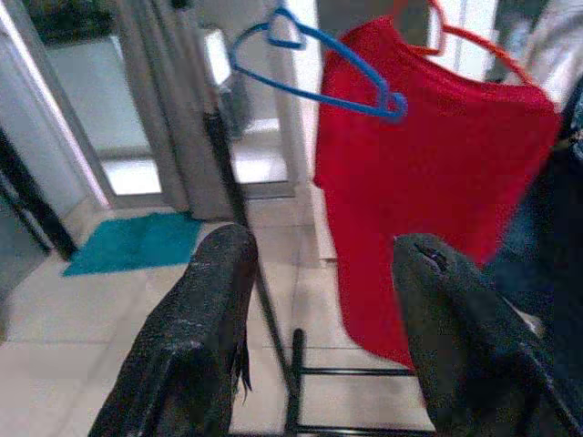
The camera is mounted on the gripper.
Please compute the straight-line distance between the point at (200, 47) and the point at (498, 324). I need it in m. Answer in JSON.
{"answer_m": 0.441}
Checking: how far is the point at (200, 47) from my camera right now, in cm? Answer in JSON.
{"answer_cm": 42.1}
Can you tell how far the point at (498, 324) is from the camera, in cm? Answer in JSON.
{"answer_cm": 6.2}
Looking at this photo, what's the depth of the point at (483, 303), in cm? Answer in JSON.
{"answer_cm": 6.7}
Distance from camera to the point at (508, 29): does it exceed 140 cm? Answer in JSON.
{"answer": false}
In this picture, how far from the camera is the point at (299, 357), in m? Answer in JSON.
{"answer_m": 0.936}
